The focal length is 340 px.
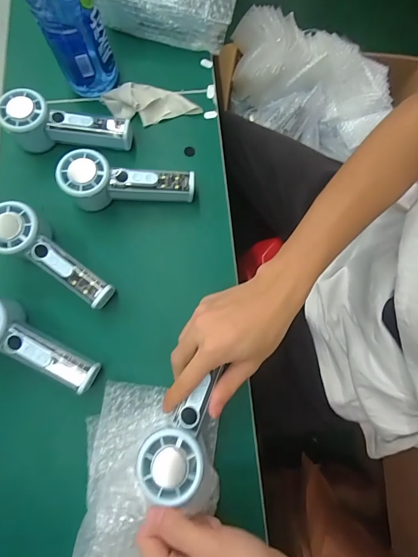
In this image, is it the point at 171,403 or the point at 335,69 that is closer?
the point at 171,403

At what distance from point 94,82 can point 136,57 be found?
82mm

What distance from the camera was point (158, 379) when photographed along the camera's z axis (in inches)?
15.86

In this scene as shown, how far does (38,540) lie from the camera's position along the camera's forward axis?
434 millimetres

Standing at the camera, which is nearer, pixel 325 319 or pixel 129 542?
pixel 129 542

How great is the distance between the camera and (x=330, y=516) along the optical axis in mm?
838

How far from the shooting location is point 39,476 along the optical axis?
47.9 centimetres

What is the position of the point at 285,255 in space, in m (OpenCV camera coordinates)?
(0.077, -0.026, 0.341)

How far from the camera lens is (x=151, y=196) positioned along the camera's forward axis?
39.5 centimetres

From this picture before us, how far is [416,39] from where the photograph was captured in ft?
5.01

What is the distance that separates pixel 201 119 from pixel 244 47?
541mm

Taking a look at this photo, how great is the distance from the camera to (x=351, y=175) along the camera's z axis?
1.129 feet

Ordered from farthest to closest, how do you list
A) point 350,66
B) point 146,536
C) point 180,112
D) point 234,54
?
point 234,54 → point 350,66 → point 180,112 → point 146,536

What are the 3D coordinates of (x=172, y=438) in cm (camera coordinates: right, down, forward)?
(-3.4, 13.9, 32.0)

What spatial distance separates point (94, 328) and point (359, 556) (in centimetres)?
78.0

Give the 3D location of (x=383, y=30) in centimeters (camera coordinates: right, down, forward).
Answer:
(82.4, -118.1, 148.7)

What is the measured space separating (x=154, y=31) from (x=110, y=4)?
65 millimetres

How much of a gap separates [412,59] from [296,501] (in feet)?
3.69

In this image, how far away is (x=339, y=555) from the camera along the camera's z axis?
77.1 cm

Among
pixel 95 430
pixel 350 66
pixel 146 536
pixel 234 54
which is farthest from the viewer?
pixel 234 54

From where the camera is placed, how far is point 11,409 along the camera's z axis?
1.659 ft

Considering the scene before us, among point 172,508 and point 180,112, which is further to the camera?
point 180,112

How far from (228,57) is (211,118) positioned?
0.61 m
